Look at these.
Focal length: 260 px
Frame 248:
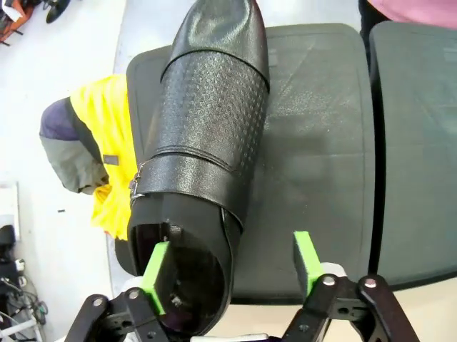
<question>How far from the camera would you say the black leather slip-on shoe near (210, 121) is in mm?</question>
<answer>146</answer>
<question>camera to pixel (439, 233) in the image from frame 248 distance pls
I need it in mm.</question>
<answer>187</answer>
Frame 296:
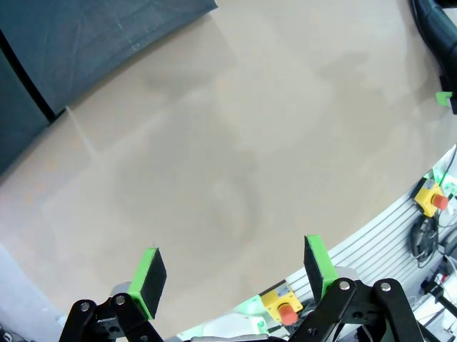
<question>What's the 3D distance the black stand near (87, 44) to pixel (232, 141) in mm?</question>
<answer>216</answer>
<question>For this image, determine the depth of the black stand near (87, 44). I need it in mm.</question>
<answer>215</answer>
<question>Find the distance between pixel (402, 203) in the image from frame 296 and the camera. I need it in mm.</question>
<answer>585</answer>
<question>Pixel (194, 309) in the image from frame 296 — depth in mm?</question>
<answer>401</answer>
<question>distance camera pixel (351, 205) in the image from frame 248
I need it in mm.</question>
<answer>202</answer>
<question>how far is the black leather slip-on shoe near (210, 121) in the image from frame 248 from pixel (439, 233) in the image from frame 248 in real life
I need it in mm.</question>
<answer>235</answer>
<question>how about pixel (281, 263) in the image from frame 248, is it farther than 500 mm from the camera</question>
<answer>no</answer>
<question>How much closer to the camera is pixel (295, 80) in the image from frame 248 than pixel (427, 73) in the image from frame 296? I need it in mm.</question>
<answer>170</answer>
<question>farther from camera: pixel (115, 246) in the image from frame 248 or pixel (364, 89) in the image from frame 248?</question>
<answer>pixel (115, 246) in the image from frame 248</answer>
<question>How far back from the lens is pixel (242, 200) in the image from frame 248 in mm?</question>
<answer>151</answer>
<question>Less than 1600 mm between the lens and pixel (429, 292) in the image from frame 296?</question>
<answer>yes</answer>
